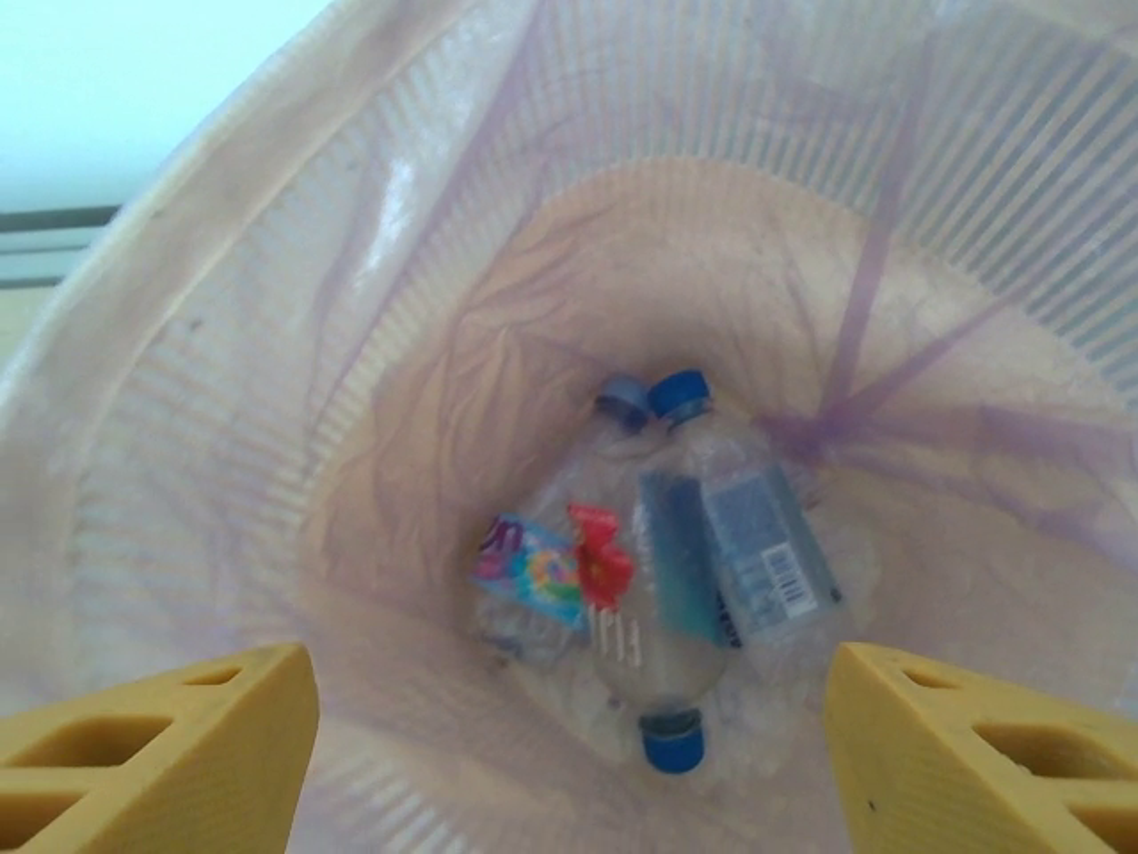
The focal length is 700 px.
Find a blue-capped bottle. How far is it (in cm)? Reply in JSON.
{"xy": [779, 591], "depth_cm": 33.1}
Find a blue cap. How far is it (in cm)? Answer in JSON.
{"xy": [673, 737], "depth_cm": 34.1}
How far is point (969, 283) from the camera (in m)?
0.222
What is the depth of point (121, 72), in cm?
44.0
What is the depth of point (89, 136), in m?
0.495
